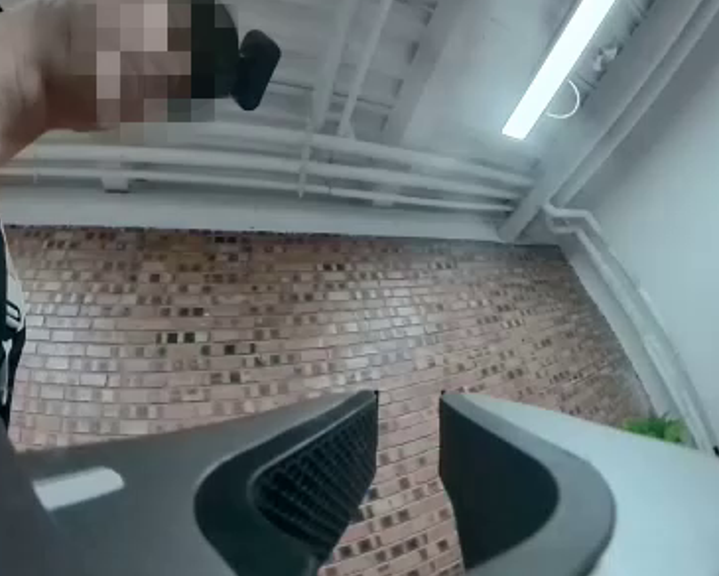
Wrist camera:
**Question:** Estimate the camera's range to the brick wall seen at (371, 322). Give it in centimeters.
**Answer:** approx. 168 cm

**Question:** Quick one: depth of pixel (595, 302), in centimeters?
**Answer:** approx. 240 cm

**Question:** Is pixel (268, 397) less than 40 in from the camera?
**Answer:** no

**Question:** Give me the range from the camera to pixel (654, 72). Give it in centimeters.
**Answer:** approx. 115 cm

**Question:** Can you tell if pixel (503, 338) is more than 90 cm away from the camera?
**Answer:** yes

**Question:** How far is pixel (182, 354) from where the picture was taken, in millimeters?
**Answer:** approx. 1307 mm

